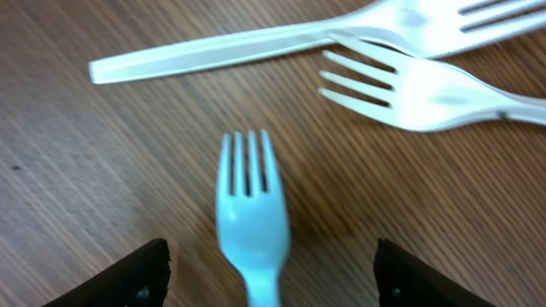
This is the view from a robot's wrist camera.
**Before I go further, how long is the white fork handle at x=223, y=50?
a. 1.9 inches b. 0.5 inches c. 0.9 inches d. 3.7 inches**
d

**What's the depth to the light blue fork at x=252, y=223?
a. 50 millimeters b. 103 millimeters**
b

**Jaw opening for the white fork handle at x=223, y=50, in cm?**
1.1 centimeters

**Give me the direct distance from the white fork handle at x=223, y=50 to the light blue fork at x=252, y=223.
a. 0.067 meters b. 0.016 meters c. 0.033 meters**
a

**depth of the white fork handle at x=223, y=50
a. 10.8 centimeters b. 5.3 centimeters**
a

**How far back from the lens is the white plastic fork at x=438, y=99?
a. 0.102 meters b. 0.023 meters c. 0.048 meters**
a

